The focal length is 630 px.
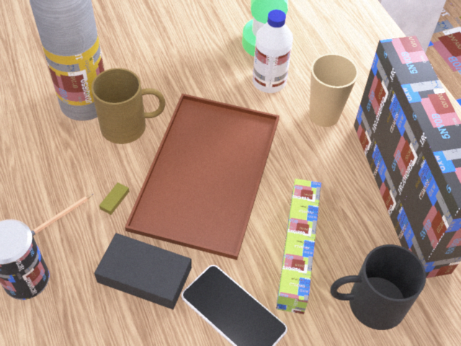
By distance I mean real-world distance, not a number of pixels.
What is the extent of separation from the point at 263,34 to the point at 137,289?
0.469m

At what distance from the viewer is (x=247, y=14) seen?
1.268 metres

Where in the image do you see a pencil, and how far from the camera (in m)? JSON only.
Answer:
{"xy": [60, 215], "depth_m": 0.983}

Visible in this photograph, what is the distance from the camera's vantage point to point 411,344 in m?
0.888

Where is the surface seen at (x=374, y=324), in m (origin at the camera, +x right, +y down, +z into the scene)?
(0.201, 0.211, 0.886)

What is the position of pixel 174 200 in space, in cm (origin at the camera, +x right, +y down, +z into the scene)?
(-8.9, 4.3, 100.9)

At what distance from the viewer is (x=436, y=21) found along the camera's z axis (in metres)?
2.167

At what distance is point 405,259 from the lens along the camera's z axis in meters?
0.874

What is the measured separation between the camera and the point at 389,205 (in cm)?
100.1

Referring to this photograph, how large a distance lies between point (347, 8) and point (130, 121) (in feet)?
1.759

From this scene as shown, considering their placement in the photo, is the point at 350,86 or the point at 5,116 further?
the point at 5,116

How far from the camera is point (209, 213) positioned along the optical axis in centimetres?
99.8

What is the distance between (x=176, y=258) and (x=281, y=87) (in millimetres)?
400

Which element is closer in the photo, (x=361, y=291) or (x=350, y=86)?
(x=361, y=291)

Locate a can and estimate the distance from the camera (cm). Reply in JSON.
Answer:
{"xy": [21, 262], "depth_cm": 82.5}

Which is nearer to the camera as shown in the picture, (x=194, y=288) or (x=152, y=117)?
(x=194, y=288)

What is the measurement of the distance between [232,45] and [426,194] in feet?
1.702

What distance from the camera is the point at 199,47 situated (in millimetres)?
1212

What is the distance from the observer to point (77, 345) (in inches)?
34.38
